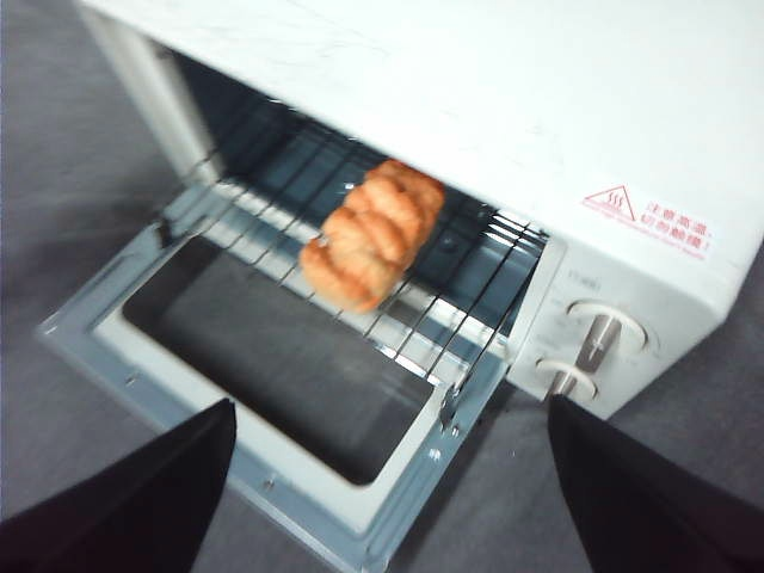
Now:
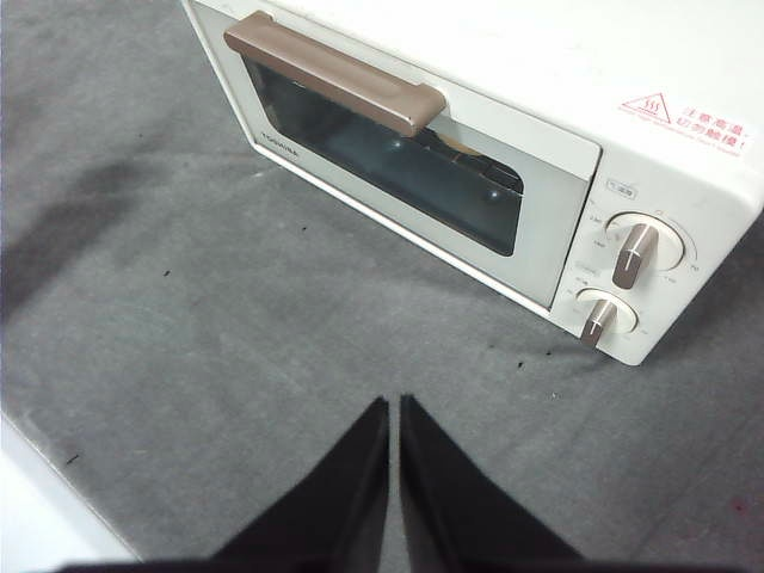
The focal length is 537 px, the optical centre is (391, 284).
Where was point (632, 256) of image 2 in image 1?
[595, 349]
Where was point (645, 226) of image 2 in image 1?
[608, 318]
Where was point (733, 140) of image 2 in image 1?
[698, 240]
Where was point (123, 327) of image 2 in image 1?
[51, 394]
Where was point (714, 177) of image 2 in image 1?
[680, 282]
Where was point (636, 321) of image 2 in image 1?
[596, 392]
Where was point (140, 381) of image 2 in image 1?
[72, 455]
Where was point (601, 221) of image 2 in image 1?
[563, 304]
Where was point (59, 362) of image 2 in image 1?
out of view
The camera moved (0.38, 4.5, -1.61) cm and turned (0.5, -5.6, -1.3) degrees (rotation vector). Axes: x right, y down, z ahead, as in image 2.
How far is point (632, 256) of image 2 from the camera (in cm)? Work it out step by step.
In image 1: (595, 349)
Lens distortion: small
With the camera's turn undone = (595, 349) rotated by (-0.5, 5.6, 1.3) degrees = (656, 362)
Parallax in y = 362 - 256 = 106 px
Pixels from centre = 362 - 284 = 78 px
Depth = (focal length * move down - pixels from centre * move ahead) / parallax = (537 * 4.5 - 78 * (-1.61)) / 106 = (2416.5 - (-125.58)) / 106 = 2542.08 / 106 = 24.0 cm
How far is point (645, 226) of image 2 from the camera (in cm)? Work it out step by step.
In image 1: (608, 318)
Lens distortion: small
With the camera's turn undone = (608, 318) rotated by (-0.5, 5.6, 1.3) degrees = (671, 330)
Parallax in y = 330 - 226 = 104 px
Pixels from centre = 330 - 284 = 46 px
Depth = (focal length * move down - pixels from centre * move ahead) / parallax = (537 * 4.5 - 46 * (-1.61)) / 104 = (2416.5 - (-74.06)) / 104 = 2490.56 / 104 = 23.9 cm
